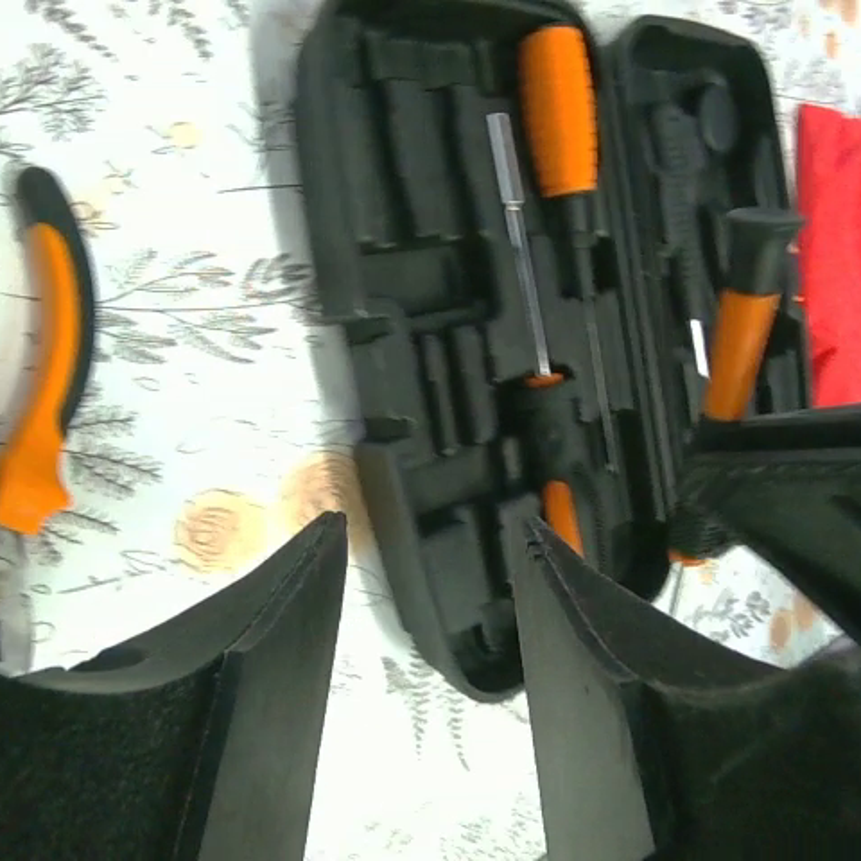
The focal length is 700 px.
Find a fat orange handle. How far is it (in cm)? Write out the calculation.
Position in the image: (556, 88)
Opposite edges: (524, 116), (595, 105)
Apparent size = sqrt((595 - 524)^2 + (116 - 105)^2) = 72 px
Real size ≈ 2.9 cm
Distance from the camera = focal length * real size / apparent size = 700 * 2.9 / 72 = 28.2 cm
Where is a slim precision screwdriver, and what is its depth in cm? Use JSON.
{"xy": [553, 434], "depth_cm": 27.4}
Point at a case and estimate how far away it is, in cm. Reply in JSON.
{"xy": [400, 85], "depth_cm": 22.9}
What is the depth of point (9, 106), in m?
0.182
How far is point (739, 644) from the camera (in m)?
0.426
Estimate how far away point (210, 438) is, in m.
0.217
